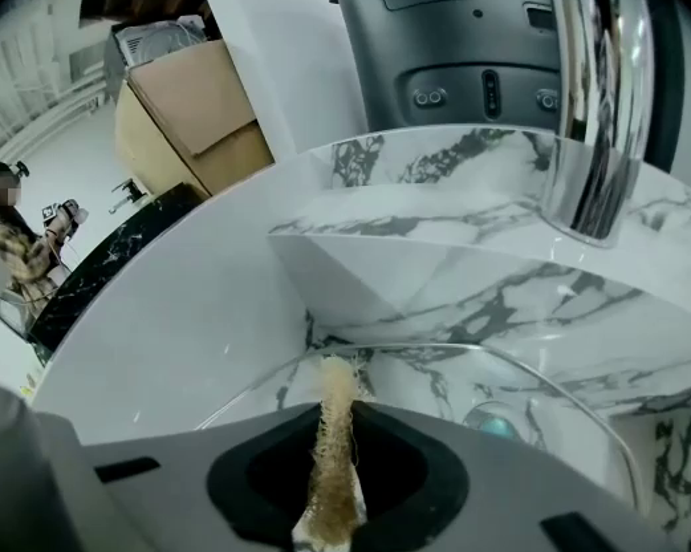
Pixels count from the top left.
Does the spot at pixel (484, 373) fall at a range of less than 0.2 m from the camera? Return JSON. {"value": true}
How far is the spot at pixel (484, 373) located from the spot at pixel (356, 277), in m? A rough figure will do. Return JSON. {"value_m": 0.12}
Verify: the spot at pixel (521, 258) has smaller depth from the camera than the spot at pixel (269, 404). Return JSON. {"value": true}
